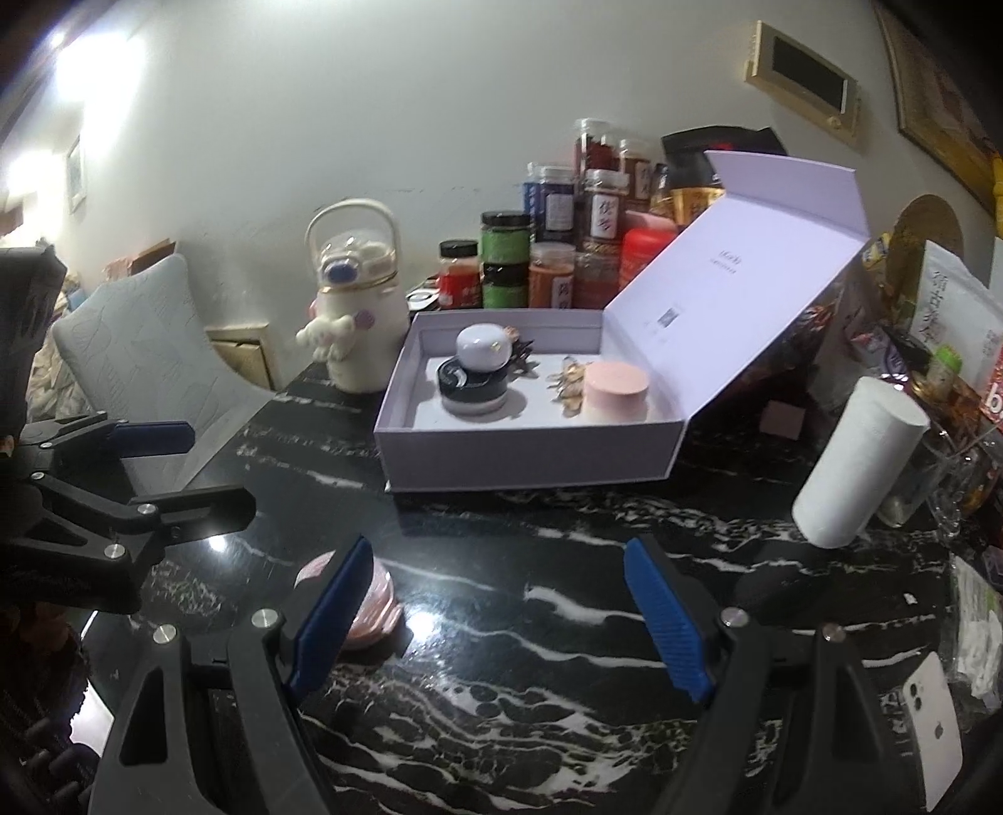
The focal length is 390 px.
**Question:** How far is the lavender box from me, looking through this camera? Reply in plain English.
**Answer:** Looks like 27.0 centimetres.

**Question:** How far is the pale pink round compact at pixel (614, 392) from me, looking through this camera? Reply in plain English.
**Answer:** Looks like 26.1 centimetres.

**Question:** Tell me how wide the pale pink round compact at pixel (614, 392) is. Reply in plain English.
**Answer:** Something like 4.6 centimetres.

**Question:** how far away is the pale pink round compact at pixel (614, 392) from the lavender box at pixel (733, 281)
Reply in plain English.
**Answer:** roughly 15.9 centimetres

